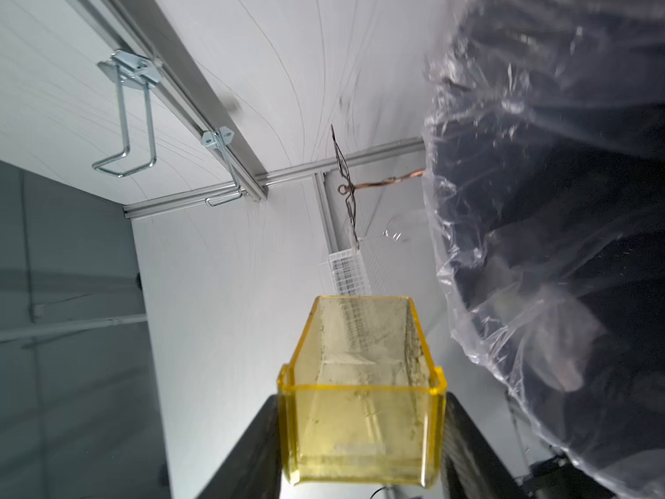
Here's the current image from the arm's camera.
From the camera's viewpoint, the farther of the point at [185, 435] and the point at [501, 259] is the point at [185, 435].
The point at [628, 283] lies at roughly 6.6 inches from the camera.
The distance between the camera and the point at [501, 128] comes out to 8.1 inches.
In terms of distance to the camera, between the point at [327, 160] and the point at [405, 86] the larger belongs to the point at [327, 160].
The Euclidean distance from the point at [185, 435] to the point at [293, 109] measures 33.3 inches.
